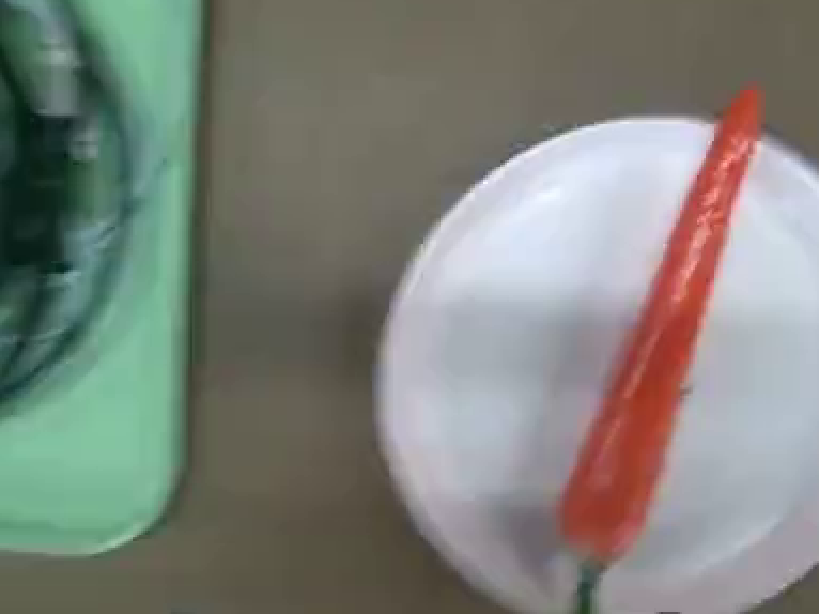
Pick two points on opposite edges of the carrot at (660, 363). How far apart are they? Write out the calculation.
Real size: about 16.3 cm
Opposite edges: (585, 552), (760, 115)
Size in the image = sqrt((760 - 585)^2 + (552 - 115)^2) = 471 px
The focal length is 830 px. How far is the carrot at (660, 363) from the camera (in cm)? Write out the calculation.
Distance from the camera = focal length * real size / size in the image = 830 * 16.3 / 471 = 28.7 cm
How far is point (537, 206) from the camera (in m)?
0.285
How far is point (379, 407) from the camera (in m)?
0.288
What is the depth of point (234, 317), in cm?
29.7
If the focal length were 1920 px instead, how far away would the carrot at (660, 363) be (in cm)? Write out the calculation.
Distance from the camera = focal length * real size / size in the image = 1920 * 16.3 / 471 = 66.4 cm
